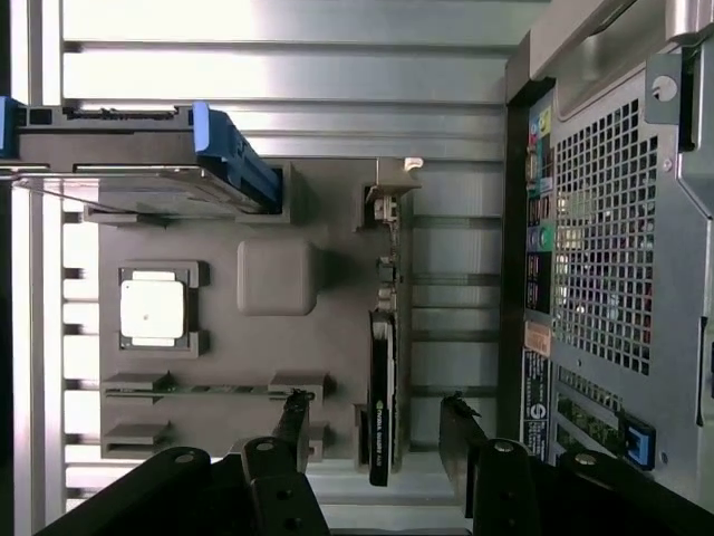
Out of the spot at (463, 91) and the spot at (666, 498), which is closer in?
The spot at (666, 498)
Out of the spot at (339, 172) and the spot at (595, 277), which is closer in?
The spot at (595, 277)
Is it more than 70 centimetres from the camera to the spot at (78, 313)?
No
